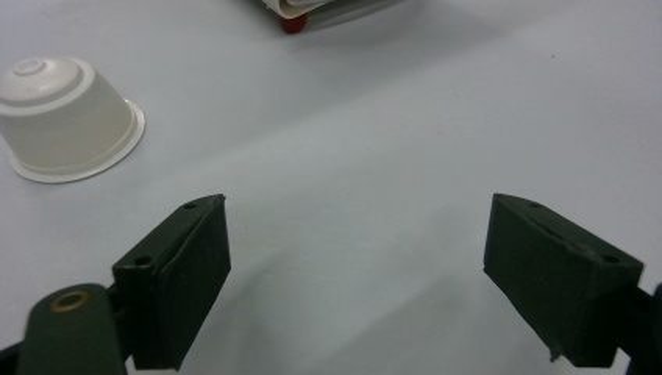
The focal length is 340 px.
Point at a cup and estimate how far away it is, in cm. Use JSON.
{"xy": [66, 117], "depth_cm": 12.3}
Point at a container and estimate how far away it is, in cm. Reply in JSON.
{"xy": [292, 24], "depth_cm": 20.0}
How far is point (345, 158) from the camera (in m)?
0.14
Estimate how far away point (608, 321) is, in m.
0.06
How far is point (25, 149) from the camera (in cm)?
12.8
